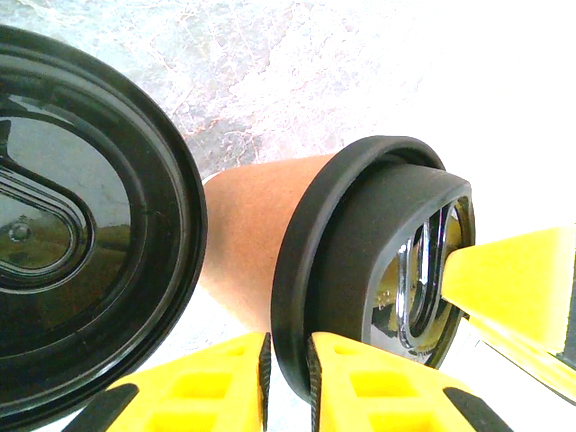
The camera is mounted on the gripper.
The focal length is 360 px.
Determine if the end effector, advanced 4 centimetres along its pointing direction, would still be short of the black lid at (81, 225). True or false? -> False.
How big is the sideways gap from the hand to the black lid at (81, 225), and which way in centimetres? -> 6 to the left
